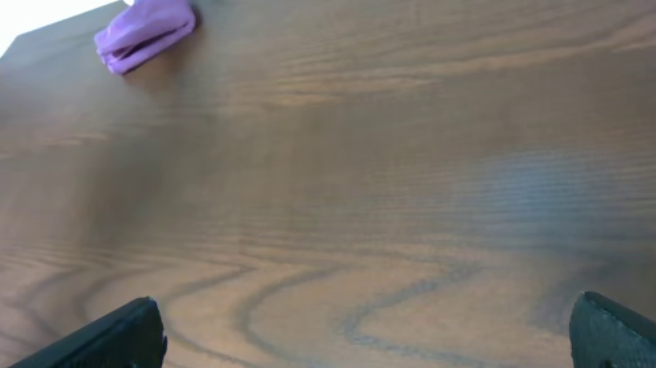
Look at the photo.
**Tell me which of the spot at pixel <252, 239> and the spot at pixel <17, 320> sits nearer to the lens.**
The spot at pixel <252, 239> is in front.

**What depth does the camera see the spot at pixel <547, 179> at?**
I'd estimate 298 mm.

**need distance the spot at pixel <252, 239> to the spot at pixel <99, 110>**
~395 mm

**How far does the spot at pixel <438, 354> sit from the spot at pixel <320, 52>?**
Close to 345 mm.

